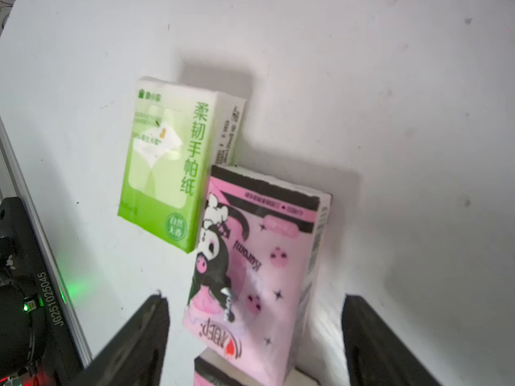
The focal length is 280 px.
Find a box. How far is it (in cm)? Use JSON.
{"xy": [221, 383], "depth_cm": 11.4}
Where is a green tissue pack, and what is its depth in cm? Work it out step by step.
Position in the image: (186, 122)
Edges: (157, 236), (192, 87)
Apparent size = sqrt((192 - 157)^2 + (236 - 87)^2) = 153 px
True size ≈ 6.9 cm
Depth = focal length * true size / apparent size = 280 * 6.9 / 153 = 12.6 cm
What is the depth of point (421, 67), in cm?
10.6
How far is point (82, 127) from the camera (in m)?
0.21
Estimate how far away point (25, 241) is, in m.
0.23
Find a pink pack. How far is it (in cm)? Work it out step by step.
Position in the image: (265, 215)
Edges: (233, 364), (272, 177)
Apparent size = sqrt((272 - 233)^2 + (364 - 177)^2) = 191 px
True size ≈ 7.3 cm
Depth = focal length * true size / apparent size = 280 * 7.3 / 191 = 10.7 cm
